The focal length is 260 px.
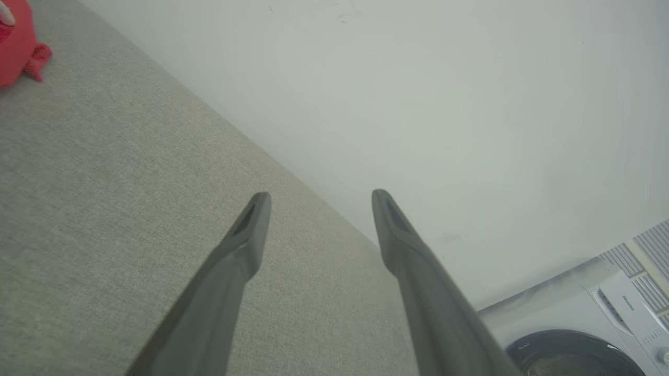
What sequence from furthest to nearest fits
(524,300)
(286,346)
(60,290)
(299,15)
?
1. (524,300)
2. (299,15)
3. (286,346)
4. (60,290)

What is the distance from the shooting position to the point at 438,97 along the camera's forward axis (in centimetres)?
60.8

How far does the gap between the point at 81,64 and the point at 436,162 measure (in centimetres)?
70.9

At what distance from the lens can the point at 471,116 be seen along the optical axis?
638 mm

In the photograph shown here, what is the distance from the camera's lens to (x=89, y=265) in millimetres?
157

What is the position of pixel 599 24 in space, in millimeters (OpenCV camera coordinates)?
(607, -353, 535)

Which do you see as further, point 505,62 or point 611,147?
point 611,147

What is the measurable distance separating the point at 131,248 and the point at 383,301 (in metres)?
0.37

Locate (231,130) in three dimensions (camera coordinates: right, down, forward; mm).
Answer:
(-162, -77, 407)

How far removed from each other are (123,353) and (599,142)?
42.47 inches

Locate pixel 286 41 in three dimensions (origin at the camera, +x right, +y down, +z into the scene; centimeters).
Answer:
(-9.5, -28.4, 52.1)

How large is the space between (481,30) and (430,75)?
13.5 centimetres

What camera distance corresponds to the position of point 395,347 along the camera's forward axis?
0.37 metres

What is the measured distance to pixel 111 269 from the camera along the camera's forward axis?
0.17 m

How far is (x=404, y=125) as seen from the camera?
63.7 cm

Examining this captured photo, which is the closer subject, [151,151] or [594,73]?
[151,151]

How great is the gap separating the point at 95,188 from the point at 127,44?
26.9 cm

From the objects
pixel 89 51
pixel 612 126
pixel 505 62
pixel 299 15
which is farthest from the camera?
pixel 612 126

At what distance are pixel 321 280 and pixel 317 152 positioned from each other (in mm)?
385

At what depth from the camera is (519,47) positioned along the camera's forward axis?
0.56 metres

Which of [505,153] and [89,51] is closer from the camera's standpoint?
[89,51]

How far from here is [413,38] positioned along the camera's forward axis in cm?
53.7

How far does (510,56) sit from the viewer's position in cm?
56.7
